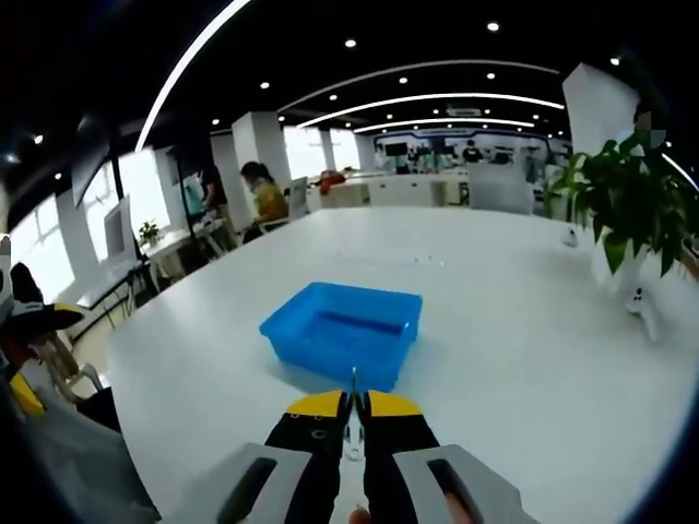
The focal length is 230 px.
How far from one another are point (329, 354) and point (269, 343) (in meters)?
0.135

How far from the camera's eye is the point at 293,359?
258 millimetres

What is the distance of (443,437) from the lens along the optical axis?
0.515ft

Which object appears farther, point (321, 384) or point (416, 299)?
point (416, 299)

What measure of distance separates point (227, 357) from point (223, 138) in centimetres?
521.2

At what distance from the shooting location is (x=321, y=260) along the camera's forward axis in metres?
0.556

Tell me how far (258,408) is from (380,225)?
0.673 meters

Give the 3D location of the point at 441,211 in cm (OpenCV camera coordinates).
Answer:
(36.0, -27.5, 85.2)

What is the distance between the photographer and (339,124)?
5.163 m

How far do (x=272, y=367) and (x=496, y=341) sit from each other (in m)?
0.284

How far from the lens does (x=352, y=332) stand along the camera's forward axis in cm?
30.3

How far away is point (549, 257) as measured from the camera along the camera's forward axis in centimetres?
40.1

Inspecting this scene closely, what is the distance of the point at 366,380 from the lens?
0.691 feet

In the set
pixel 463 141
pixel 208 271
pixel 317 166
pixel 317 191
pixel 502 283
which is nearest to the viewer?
pixel 502 283

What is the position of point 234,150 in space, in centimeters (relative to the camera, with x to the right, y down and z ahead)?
(-251.4, -276.2, 389.7)

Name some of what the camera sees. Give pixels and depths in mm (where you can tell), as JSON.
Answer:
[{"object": "container", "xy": [341, 329], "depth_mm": 311}, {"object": "worktop", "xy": [524, 329], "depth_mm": 245}, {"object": "tweezers", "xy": [354, 383]}]

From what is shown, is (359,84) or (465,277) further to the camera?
(359,84)

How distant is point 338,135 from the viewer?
529.7 cm
